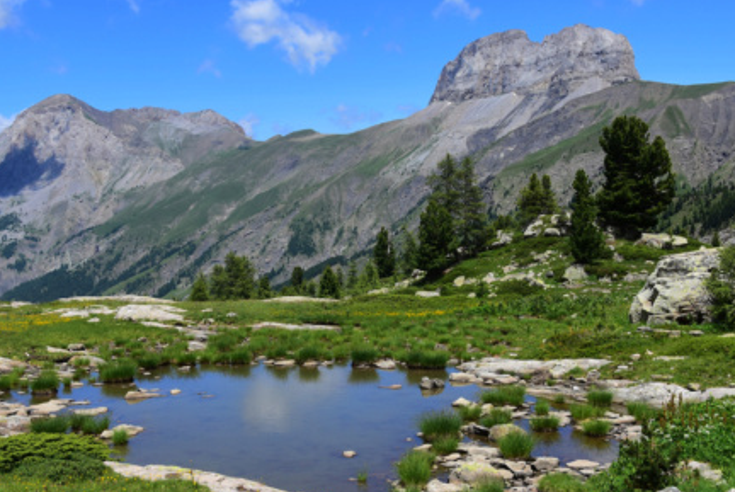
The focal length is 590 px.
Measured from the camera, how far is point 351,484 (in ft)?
67.5

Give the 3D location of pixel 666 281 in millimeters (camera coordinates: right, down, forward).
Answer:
(21820, 2645, 42099)

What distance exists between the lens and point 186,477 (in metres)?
19.2

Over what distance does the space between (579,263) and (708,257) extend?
2629 cm

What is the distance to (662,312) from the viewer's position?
4031 cm

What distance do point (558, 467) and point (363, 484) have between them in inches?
279

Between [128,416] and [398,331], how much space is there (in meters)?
24.9

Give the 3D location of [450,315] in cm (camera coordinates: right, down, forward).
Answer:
(816, 691, 5743)

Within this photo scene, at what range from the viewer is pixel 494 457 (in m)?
22.2

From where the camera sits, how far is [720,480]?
649 inches

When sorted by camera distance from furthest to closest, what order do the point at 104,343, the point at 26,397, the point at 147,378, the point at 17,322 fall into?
the point at 17,322, the point at 104,343, the point at 147,378, the point at 26,397

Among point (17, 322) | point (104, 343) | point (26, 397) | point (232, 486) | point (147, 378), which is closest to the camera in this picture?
point (232, 486)

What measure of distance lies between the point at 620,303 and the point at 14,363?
4722cm

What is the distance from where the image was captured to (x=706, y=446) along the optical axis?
1868 cm

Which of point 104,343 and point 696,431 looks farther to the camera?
point 104,343

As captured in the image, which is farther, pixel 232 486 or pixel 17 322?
pixel 17 322

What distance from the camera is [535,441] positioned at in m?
23.9

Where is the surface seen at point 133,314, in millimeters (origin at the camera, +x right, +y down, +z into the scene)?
(-22717, 6687, 58005)

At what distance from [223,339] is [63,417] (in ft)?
69.8

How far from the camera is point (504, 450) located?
22159mm

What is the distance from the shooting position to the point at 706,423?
20519 millimetres

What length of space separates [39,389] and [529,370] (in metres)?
28.3

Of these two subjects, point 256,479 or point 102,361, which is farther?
point 102,361
